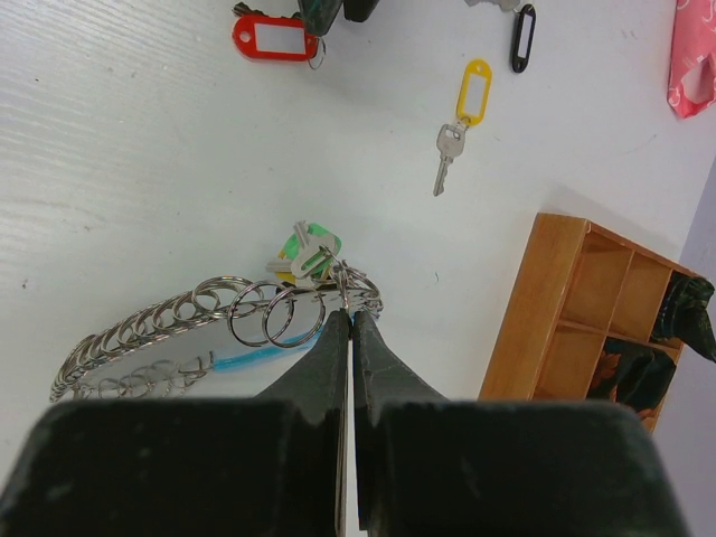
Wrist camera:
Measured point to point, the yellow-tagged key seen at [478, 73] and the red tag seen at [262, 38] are 165 millimeters apart.
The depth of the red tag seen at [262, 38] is 245 millimeters.
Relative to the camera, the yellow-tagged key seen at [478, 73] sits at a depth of 325 millimeters.
